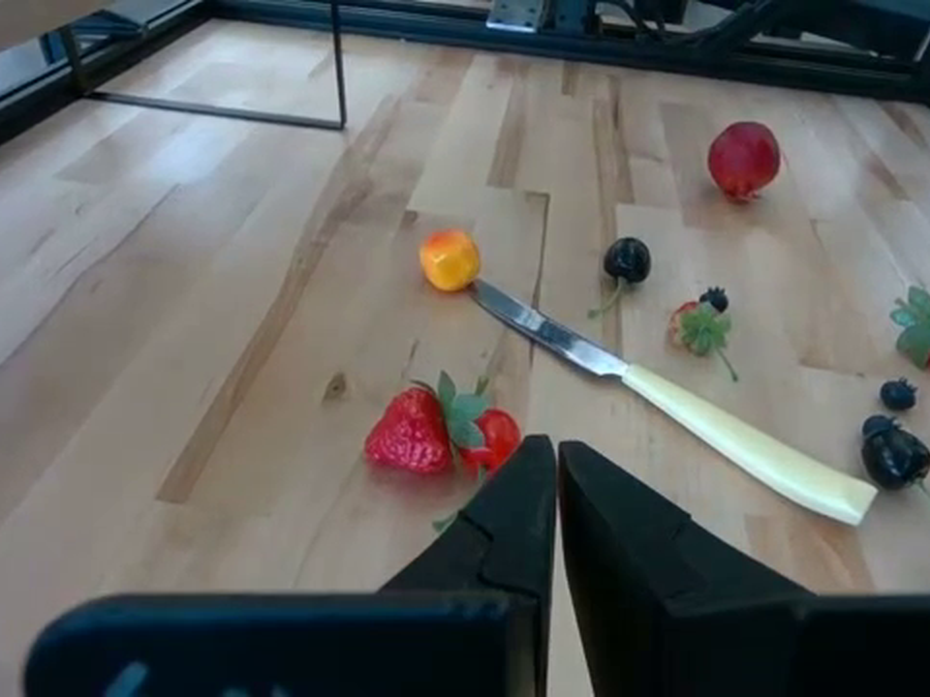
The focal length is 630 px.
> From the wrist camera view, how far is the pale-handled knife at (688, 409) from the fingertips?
175 millimetres
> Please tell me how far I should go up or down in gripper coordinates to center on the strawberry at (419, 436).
52 millimetres down
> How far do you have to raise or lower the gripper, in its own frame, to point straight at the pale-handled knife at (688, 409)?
59 millimetres down
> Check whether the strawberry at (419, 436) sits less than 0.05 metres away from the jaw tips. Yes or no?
no
